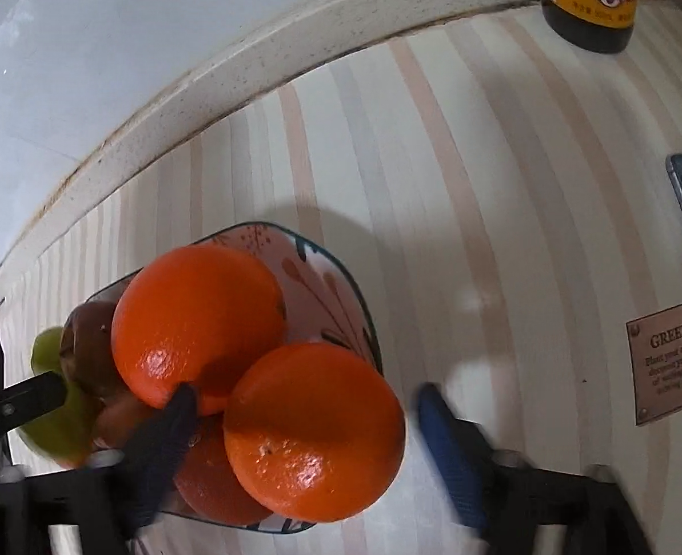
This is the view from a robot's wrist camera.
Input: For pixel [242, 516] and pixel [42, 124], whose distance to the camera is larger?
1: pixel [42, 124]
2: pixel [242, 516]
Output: 1
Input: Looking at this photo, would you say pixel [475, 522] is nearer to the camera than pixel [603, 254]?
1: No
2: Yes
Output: 2
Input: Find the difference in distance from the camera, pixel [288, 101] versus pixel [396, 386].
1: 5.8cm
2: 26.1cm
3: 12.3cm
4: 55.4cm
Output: 1
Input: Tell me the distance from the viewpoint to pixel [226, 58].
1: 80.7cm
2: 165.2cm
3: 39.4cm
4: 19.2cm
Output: 4
